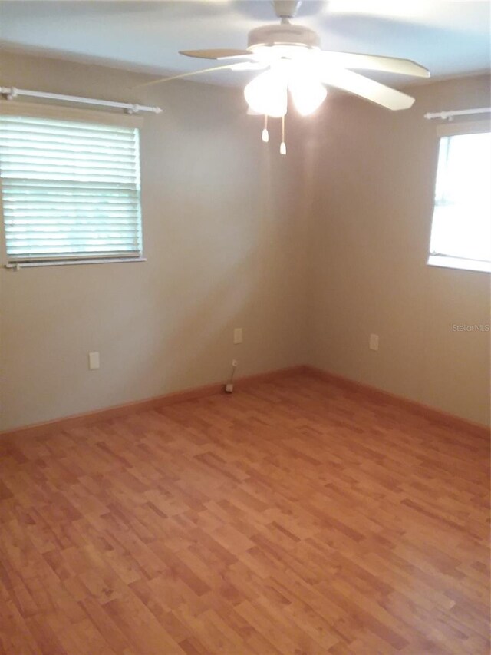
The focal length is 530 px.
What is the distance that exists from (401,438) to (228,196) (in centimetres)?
210

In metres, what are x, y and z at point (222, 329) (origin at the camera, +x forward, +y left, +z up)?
(4.13, 0.18, -0.02)

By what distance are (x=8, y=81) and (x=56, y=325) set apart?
4.61 feet

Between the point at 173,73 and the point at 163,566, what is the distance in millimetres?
2873

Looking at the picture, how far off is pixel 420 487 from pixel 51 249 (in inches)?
99.3

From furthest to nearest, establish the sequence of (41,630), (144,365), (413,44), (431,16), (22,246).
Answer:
(144,365)
(22,246)
(413,44)
(431,16)
(41,630)

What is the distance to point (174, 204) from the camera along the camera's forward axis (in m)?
3.69

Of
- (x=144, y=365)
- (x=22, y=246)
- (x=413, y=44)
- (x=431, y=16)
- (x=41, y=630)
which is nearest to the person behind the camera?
(x=41, y=630)

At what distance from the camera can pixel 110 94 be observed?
330cm

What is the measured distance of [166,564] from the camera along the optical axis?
2.21 metres

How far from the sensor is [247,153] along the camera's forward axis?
399 centimetres

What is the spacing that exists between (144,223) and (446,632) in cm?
282

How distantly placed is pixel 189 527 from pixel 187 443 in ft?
2.94

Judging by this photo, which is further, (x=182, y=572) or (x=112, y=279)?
(x=112, y=279)

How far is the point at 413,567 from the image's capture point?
7.28 ft

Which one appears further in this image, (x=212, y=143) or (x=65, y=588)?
(x=212, y=143)

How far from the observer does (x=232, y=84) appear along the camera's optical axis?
3.72 meters

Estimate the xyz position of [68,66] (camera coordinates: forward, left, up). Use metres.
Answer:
(3.12, 1.03, 1.53)

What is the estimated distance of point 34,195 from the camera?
3121 millimetres

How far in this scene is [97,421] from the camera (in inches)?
142

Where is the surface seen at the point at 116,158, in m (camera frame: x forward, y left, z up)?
(3.40, 0.82, 1.08)

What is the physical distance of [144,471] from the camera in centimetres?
299

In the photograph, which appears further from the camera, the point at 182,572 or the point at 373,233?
the point at 373,233
